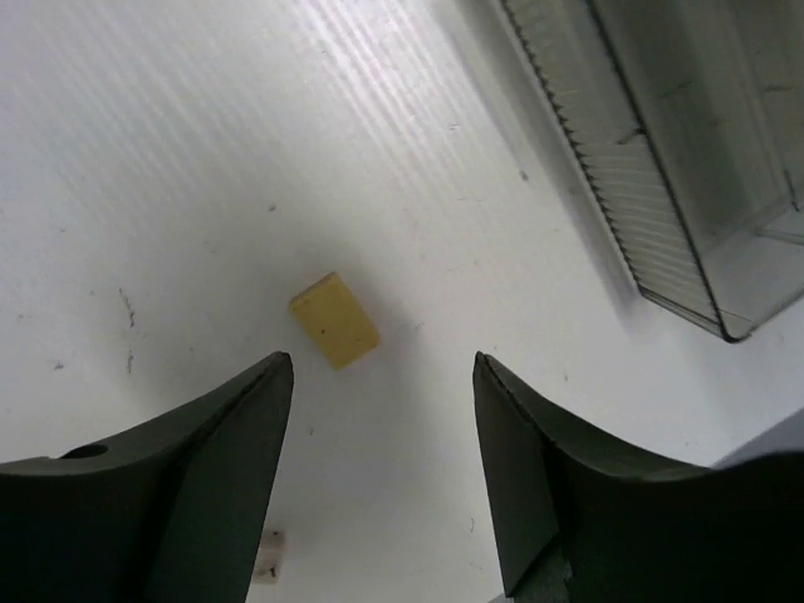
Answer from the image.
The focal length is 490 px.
- Is the small block at (328, 310) located at the right of the gripper, in this picture? (yes/no)
- no
- Is the small off-white eraser at (271, 543) located at the right of the gripper, in this picture? (yes/no)
- no
- With 7.5 cm more along my pointing direction, would I still be short of the small block at (328, 310)? (yes/no)
- no
